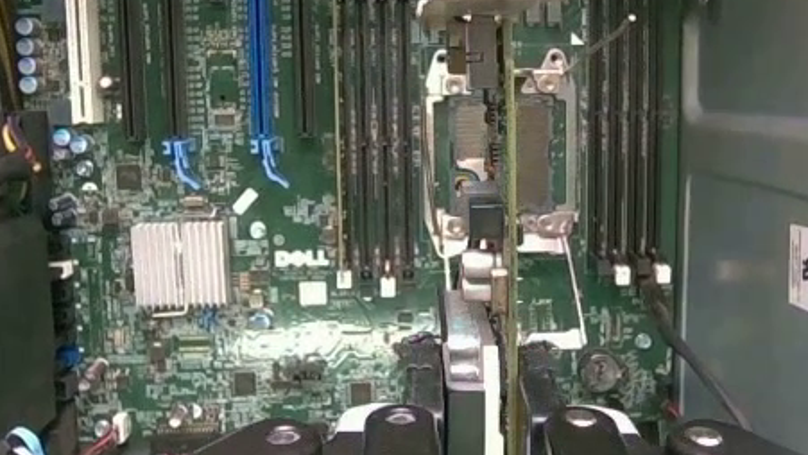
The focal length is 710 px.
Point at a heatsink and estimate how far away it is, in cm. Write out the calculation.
Pixel: (180, 260)
Endpoints: (133, 265), (228, 265)
Size in pixels = 228 - 133 = 95 px
Physical size: about 4.6 cm
Distance from the camera = focal length * physical size / size in pixels = 710 * 4.6 / 95 = 34.4 cm
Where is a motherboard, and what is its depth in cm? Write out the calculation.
Pixel: (271, 144)
Endpoints: (52, 156), (676, 114)
Size in pixels = sqrt((676 - 52)^2 + (156 - 114)^2) = 625 px
Physical size: about 30.4 cm
Distance from the camera = focal length * physical size / size in pixels = 710 * 30.4 / 625 = 34.5 cm
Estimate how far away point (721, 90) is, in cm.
31.9
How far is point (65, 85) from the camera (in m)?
0.335
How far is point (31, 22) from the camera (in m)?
0.326
